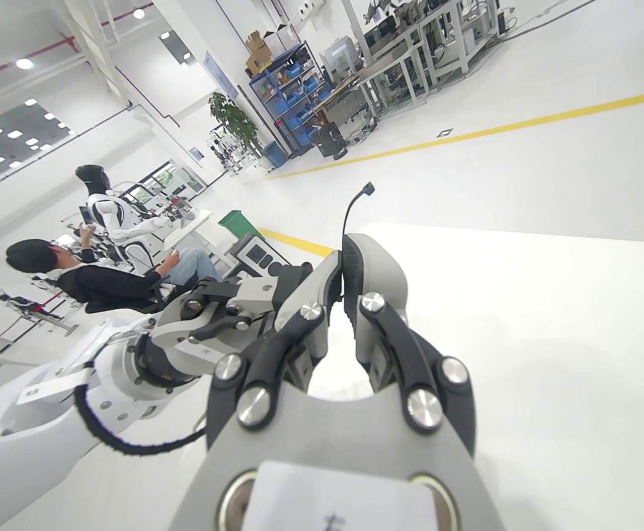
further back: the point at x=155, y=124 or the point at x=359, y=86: point at x=155, y=124
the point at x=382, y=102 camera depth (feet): 12.2
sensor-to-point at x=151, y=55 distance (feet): 17.0
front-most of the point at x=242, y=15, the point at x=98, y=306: point at x=98, y=306
